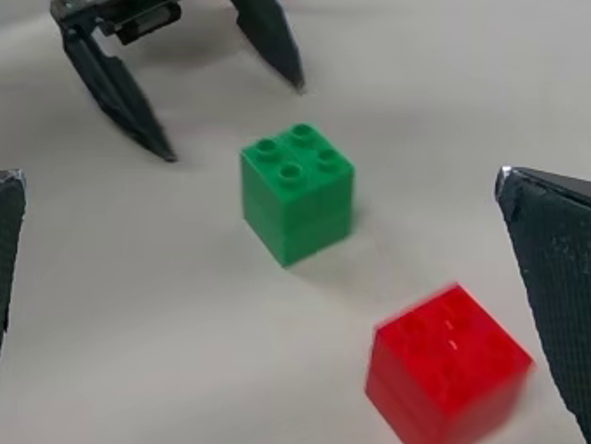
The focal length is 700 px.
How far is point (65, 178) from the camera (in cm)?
29.5
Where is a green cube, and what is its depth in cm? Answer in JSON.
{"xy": [296, 178], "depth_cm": 23.1}
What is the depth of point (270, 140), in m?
0.246
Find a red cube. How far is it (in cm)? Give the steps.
Location: (445, 375)
Endpoints: (401, 315), (490, 430)
Span in pixels = √((490 - 401)² + (430 - 315)²) = 145 px
Real span ≈ 3.8 cm
Depth = focal length · real span / span in pixels = 700 · 3.8 / 145 = 18.3 cm
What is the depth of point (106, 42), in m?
0.364
